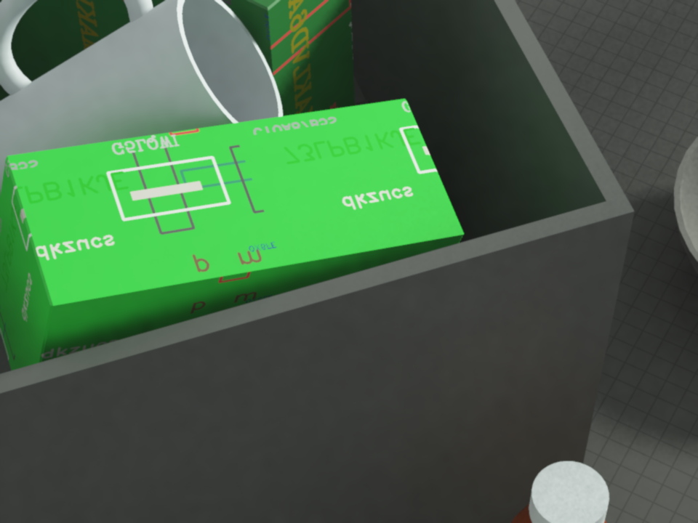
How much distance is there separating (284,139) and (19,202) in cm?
10.6

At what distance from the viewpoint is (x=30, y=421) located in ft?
2.297

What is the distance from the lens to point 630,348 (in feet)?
3.147

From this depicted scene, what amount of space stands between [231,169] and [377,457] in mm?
154

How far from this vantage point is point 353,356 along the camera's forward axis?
74.2 centimetres

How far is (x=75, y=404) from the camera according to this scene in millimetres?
702

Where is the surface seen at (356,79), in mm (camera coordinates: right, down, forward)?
(4, -99, 1058)

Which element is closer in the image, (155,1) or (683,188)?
(155,1)

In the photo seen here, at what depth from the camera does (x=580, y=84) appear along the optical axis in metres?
1.063

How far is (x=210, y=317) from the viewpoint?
0.700 metres

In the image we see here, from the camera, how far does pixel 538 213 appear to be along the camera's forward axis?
817 millimetres

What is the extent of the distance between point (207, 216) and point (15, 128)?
10.5 centimetres

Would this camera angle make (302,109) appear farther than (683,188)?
No

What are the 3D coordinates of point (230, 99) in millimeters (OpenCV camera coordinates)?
(-49, -67, 800)

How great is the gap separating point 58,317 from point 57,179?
0.054 meters

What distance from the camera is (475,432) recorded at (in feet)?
2.697
